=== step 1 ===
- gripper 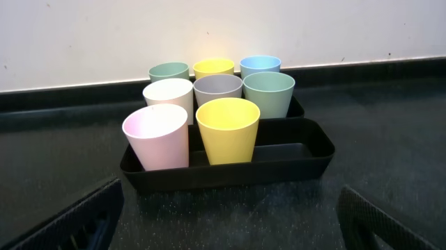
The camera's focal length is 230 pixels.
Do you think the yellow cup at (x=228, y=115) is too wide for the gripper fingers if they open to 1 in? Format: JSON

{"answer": true}

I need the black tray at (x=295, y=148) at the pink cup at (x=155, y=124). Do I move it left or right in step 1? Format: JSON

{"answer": "left"}

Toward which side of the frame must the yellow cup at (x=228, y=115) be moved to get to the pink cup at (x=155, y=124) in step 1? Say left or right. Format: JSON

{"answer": "left"}

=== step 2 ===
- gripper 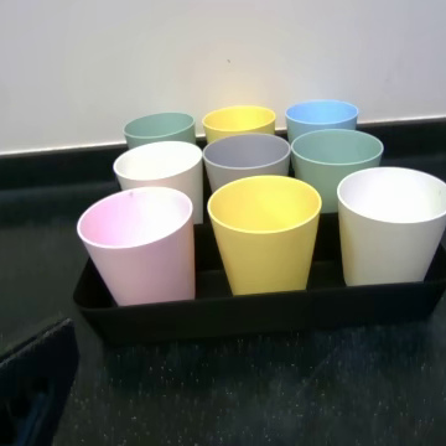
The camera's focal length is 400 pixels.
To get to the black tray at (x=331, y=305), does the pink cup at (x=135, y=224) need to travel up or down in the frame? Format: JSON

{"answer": "down"}

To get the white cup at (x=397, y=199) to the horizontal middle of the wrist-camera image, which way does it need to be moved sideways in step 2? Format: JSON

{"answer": "left"}

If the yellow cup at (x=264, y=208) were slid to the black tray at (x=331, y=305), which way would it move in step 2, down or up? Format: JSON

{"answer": "down"}

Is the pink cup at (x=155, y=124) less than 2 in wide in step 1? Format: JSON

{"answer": false}

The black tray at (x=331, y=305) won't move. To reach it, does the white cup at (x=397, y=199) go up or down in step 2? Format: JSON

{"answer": "down"}

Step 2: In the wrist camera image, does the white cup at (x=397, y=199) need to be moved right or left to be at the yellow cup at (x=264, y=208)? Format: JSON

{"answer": "left"}

